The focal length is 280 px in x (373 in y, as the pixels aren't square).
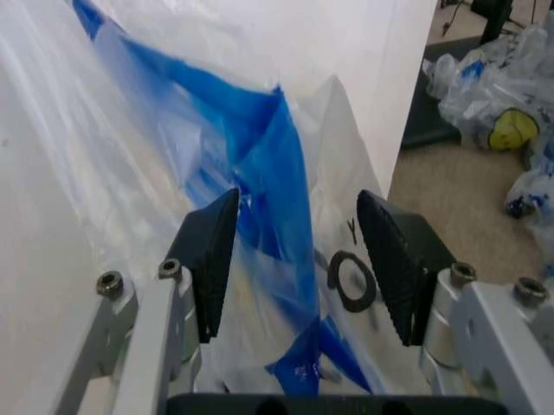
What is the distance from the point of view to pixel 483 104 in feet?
2.575

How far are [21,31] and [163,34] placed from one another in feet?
0.299

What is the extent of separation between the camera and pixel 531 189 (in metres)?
0.683

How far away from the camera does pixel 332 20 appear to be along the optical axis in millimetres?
335

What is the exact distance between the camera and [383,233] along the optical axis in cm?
11.7

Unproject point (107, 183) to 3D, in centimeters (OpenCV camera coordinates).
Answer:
(-15.5, -1.8, 25.6)

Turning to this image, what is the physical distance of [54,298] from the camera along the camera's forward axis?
0.275m

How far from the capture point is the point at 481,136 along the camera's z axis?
0.810 metres

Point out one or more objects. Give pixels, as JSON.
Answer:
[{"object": "bag", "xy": [260, 156]}]

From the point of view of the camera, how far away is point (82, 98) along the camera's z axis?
0.712 feet

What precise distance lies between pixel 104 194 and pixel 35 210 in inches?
1.99

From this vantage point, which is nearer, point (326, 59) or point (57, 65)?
point (57, 65)

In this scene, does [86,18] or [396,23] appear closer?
[86,18]

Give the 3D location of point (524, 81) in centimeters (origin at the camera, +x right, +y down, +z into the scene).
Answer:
(71.1, -27.6, 80.3)

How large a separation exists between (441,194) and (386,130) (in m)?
0.365

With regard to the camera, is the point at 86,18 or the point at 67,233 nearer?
the point at 86,18

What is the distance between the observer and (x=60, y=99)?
0.688 ft

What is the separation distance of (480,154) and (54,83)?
40.20 inches
